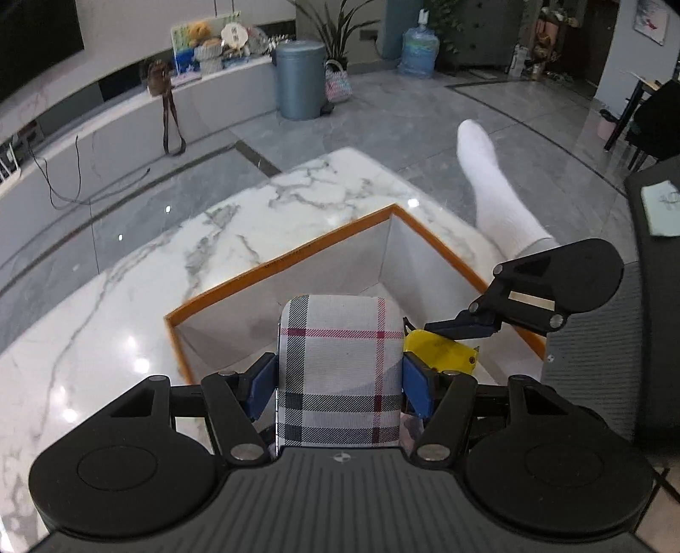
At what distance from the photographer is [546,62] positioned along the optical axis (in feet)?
8.668

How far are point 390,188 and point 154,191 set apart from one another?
3.611 ft

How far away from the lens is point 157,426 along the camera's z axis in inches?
2.43

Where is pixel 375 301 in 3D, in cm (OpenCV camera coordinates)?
(1.6, 0.8, 14.8)

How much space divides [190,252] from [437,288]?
1.011 feet

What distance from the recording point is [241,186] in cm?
112.6

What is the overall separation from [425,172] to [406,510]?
4.284ft

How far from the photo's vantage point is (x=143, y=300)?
33.9 centimetres

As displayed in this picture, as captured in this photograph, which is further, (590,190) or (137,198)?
(590,190)

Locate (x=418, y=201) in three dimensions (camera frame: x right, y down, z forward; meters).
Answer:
(0.116, -0.122, 0.455)

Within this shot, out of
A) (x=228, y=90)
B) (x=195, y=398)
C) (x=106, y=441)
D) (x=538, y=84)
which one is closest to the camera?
(x=106, y=441)

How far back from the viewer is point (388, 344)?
5.58 inches

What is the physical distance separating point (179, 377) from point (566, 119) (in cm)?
300.5

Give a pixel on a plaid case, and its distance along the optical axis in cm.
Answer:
(340, 366), 13.8 cm

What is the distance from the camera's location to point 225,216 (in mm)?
426

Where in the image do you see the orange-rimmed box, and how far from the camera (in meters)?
(429, 238), 0.253 meters

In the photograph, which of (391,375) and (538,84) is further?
(538,84)

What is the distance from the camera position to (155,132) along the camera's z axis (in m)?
1.169

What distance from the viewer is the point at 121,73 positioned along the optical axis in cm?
101.8
